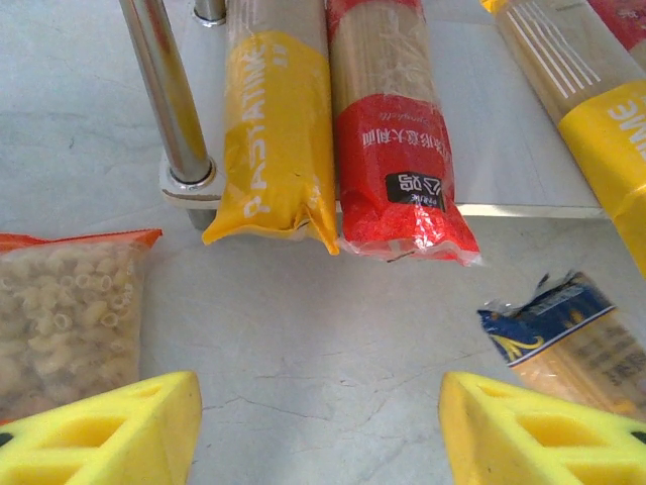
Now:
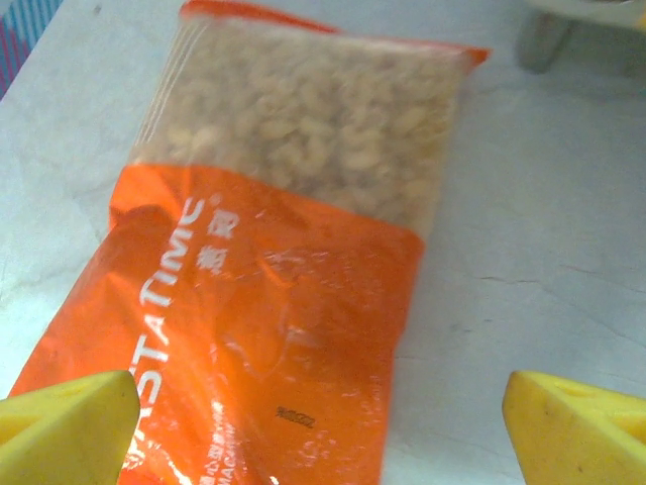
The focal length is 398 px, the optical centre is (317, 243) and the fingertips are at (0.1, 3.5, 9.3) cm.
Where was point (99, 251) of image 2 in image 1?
out of view
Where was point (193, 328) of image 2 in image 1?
out of view
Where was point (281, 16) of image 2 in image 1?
out of view
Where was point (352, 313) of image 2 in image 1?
out of view
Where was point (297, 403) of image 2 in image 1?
out of view
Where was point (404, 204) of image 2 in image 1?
[104, 384]
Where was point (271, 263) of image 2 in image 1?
out of view
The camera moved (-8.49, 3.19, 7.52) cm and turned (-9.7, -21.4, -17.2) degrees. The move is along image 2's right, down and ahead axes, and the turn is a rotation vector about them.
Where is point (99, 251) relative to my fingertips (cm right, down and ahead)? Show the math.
Match in image 1: out of view, so can't triangulate
Estimated depth ≈ 19.6 cm
Right of the camera = (x − centre x) × depth ÷ focal length = (99 − 317) × 19.6 ÷ 398 = -10.7 cm
Down from the camera = (y − centre y) × depth ÷ focal length = (251 − 243) × 19.6 ÷ 398 = 0.4 cm
From the fingertips = (right, down, depth) − fingertips = (-10.7, 0.4, 19.6) − (0.1, 3.5, 9.3) = (-10.8, -3.1, 10.3) cm
If I closed now, would that point be between the fingertips? no
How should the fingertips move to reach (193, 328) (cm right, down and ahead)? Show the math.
Match in image 1: out of view, so can't triangulate
Estimated depth ≈ 16.5 cm
Right of the camera = (x − centre x) × depth ÷ focal length = (193 − 317) × 16.5 ÷ 398 = -5.1 cm
Down from the camera = (y − centre y) × depth ÷ focal length = (328 − 243) × 16.5 ÷ 398 = 3.5 cm
From the fingertips = (right, down, depth) − fingertips = (-5.1, 3.5, 16.5) − (0.1, 3.5, 9.3) = (-5.2, 0.0, 7.2) cm
If I closed now, would that point be between the fingertips? no
